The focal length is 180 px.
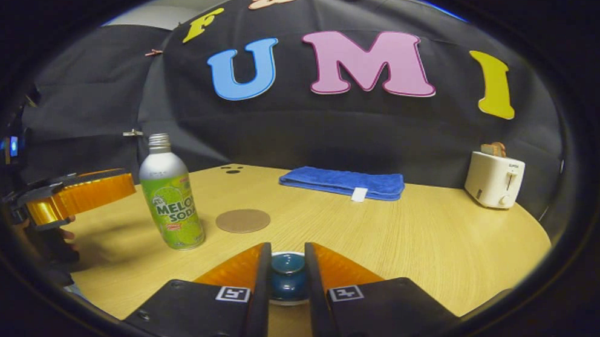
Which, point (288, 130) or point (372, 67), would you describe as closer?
point (372, 67)

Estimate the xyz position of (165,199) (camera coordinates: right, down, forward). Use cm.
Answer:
(-16.3, 3.9, 17.4)

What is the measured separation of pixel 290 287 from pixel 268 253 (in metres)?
0.04

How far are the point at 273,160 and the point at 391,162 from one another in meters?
0.45

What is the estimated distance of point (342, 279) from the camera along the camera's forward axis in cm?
8.0

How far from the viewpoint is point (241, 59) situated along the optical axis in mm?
544

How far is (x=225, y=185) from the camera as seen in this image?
1.720 ft

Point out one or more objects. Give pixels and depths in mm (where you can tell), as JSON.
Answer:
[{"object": "tan round coaster", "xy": [243, 220], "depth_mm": 314}, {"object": "blue towel", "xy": [343, 182], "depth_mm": 509}, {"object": "cream toaster", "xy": [494, 179]}, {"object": "dark teal teacup lid", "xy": [286, 269], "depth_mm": 106}, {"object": "pale woodgrain bench", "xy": [418, 242], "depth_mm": 222}]

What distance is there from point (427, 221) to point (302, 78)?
1.844 ft

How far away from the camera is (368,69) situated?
0.42 meters

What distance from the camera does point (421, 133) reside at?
43.8 cm

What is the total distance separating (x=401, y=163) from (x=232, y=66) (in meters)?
0.73

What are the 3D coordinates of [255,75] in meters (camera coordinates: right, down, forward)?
(-0.150, -0.388, 0.564)

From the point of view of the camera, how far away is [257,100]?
620 millimetres

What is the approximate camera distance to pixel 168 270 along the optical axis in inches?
5.87

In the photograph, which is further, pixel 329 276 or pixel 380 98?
pixel 380 98

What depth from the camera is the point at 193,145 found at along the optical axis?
801mm

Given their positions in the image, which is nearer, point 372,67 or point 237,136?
point 372,67
